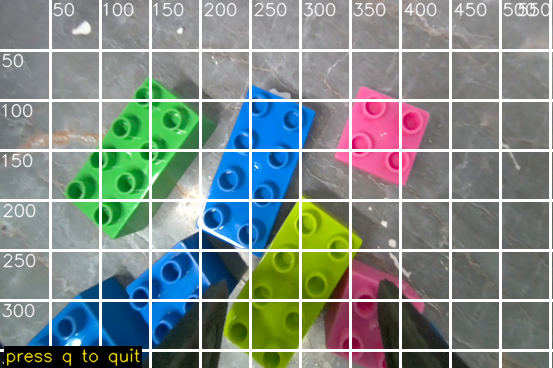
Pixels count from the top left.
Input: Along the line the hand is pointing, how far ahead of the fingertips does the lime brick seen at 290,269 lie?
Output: About 0.8 centimeters
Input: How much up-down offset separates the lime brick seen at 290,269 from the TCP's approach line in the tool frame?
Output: 0.3 centimeters up
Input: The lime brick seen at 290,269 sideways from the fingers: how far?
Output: 0.6 centimeters left
